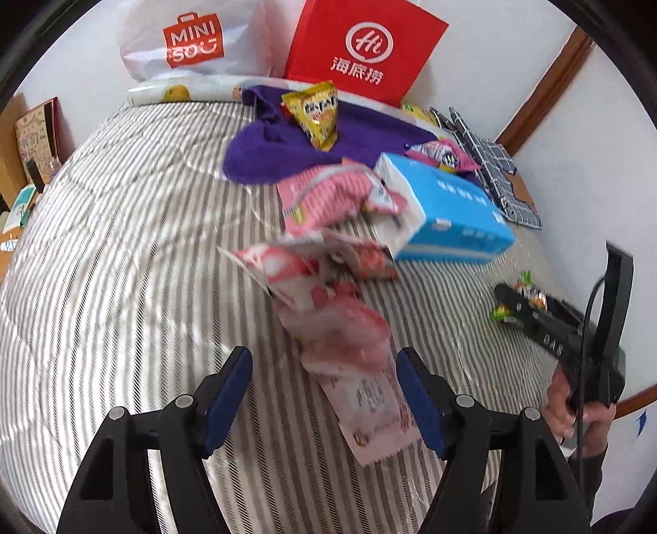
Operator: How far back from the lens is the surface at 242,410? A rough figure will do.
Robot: 115 mm.
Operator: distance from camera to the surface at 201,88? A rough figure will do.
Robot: 249 mm.
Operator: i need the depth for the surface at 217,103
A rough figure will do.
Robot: 283 mm.
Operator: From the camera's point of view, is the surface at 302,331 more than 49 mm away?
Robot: Yes.
